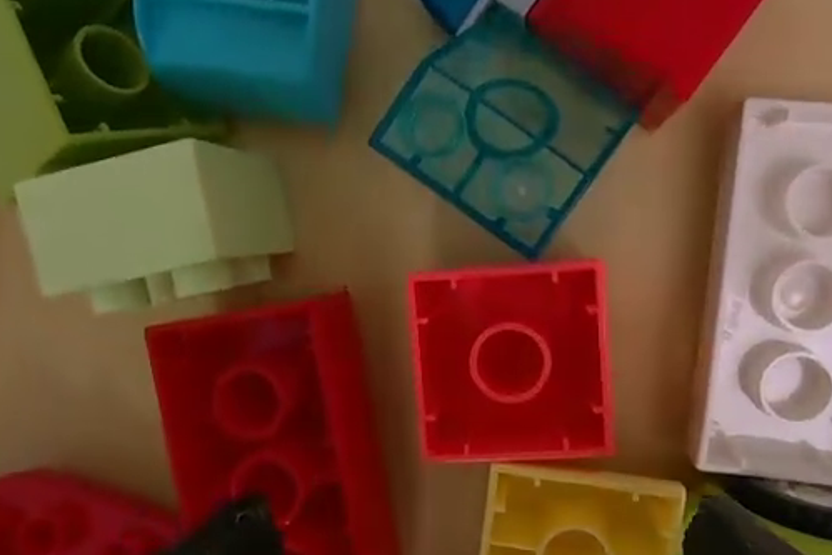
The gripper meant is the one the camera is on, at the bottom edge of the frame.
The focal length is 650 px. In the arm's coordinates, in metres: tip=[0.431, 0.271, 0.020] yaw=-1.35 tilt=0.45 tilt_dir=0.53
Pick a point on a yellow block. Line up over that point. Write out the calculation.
Yellow block: at (579, 547)
Going straight down, the gripper lands at: (494, 490)
Offset right in the picture ≈ 0.015 m
Offset up in the picture ≈ -0.011 m
Picture right, in the arm's axes = (cos(yaw), sin(yaw)) = (cos(-1.35), sin(-1.35)) = (0.219, -0.976)
Picture up, in the arm's axes = (-sin(yaw), cos(yaw)) = (0.976, 0.219)
Move = offset right × picture right + offset up × picture up = 0.015 × (0.219, -0.976) + (-0.011) × (0.976, 0.219) = (-0.007, -0.017) m
Goal = tip + move = (0.431, 0.271) + (-0.007, -0.017) = (0.424, 0.254) m
Distance to move = √((-0.007)² + (-0.017)²) = 0.018 m
Lined up before the move (within 0.02 m)? 0.018 < 0.02, so yes
